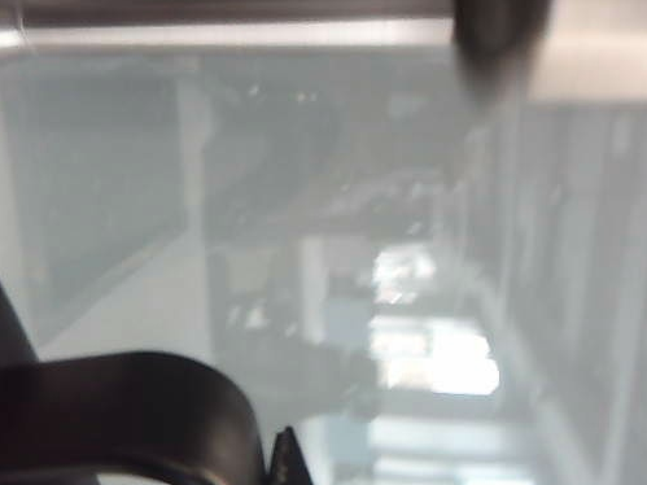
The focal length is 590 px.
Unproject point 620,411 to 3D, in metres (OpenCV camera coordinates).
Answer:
(0.179, 0.102, 0.363)

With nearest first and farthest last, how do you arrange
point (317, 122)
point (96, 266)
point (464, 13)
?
1. point (464, 13)
2. point (317, 122)
3. point (96, 266)

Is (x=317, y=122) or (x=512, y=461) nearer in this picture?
(x=317, y=122)

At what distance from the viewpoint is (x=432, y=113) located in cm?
31.6

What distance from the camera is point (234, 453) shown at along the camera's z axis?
7.2 cm

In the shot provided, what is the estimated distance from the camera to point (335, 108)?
319 mm

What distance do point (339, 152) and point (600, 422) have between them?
0.23 meters

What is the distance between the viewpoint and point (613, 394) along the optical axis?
0.36m

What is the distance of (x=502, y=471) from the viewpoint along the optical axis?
38.7 cm

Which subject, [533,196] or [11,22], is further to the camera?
[533,196]

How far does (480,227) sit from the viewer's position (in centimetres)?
33.6

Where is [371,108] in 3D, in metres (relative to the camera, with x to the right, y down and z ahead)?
(0.026, -0.073, 0.318)

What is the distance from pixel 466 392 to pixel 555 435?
0.06 metres

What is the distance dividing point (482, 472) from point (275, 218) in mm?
214

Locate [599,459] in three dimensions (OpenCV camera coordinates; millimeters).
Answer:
(172, 135, 377)

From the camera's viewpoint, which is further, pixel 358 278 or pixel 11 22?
pixel 358 278

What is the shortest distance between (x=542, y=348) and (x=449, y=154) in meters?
0.13

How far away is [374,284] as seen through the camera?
35.3 centimetres

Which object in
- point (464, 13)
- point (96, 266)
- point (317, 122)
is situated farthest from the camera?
point (96, 266)

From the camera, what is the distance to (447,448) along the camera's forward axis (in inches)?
15.18

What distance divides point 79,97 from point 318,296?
0.18 metres

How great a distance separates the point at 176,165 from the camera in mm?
337

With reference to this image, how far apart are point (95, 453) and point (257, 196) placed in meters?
0.28
